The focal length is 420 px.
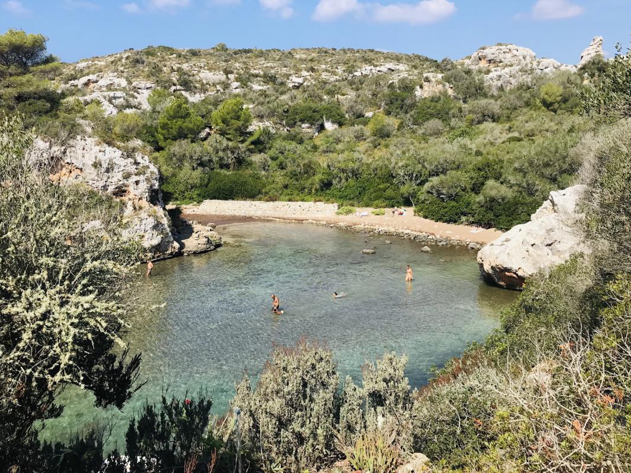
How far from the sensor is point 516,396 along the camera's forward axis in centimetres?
603

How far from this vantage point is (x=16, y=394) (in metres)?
7.91

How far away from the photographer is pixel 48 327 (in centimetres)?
792

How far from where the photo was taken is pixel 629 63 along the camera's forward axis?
474 inches

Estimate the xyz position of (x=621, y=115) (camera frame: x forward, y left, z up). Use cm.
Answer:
(1213, -851, 337)

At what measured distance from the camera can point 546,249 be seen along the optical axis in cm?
2274

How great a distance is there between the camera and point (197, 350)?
56.6ft

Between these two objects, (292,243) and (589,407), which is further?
(292,243)

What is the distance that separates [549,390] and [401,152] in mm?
50371

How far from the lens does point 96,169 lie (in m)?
30.4

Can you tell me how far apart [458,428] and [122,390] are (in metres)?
7.68

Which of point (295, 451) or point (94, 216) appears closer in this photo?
point (295, 451)

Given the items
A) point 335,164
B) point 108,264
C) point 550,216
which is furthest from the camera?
point 335,164

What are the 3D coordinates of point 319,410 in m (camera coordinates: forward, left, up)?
(9.70, -0.09, -3.96)

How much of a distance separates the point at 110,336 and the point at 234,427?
4.28m

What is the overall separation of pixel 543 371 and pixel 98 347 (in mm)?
9589

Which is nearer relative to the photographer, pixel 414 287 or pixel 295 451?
pixel 295 451

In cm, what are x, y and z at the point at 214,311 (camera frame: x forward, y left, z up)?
(2154, 519, -385)

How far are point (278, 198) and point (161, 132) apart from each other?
73.8 feet

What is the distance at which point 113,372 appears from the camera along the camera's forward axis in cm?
1001

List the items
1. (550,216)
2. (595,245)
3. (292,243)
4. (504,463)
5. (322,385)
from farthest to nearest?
(292,243) > (550,216) > (595,245) > (322,385) > (504,463)

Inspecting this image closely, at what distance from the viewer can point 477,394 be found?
9090 millimetres

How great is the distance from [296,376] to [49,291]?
5571mm
